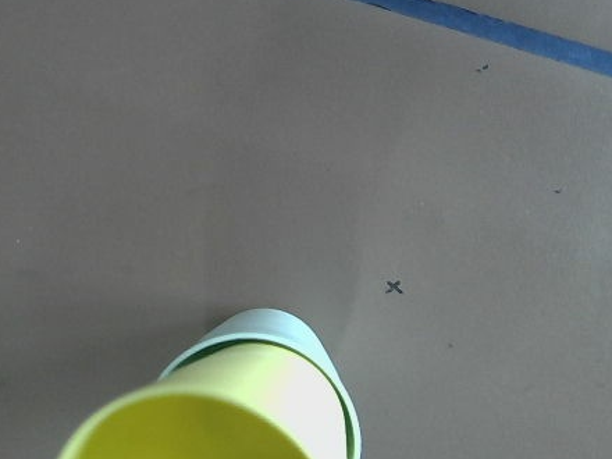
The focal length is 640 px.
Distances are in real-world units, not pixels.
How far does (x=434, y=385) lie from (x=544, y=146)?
120mm

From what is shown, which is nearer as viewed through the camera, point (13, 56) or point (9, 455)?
point (13, 56)

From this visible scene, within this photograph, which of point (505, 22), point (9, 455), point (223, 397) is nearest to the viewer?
point (223, 397)

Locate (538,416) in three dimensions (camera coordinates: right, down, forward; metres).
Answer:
(0.108, 0.087, 0.306)

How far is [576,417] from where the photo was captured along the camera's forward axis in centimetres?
30.6

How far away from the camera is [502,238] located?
0.30 meters

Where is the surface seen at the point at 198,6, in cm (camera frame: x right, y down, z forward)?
(-4.9, -10.1, 28.6)

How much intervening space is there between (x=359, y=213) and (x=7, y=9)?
0.19 metres

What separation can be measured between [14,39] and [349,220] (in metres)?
0.18

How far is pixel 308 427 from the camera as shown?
191 millimetres

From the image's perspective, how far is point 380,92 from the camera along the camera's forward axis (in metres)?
0.29

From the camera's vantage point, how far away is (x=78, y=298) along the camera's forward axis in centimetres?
30.4

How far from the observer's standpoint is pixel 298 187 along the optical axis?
0.29 meters

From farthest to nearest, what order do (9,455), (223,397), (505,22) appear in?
(9,455)
(505,22)
(223,397)

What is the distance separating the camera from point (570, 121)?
11.39 inches

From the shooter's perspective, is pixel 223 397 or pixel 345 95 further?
pixel 345 95

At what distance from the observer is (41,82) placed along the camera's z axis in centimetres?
29.2

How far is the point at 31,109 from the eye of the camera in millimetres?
293

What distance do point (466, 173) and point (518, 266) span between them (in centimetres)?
4.9

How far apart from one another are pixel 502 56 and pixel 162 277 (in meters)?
0.18

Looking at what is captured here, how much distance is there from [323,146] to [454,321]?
101mm

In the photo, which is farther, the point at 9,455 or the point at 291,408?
the point at 9,455

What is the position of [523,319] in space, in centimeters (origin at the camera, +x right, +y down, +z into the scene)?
(10.0, 4.1, 30.1)
